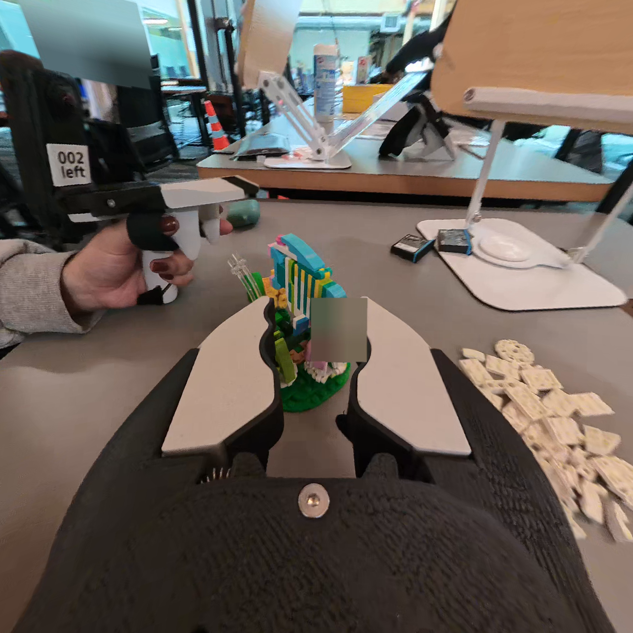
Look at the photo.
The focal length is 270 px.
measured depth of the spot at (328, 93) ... 963 mm
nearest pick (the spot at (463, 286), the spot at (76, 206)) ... The spot at (76, 206)
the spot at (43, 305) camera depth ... 227 mm
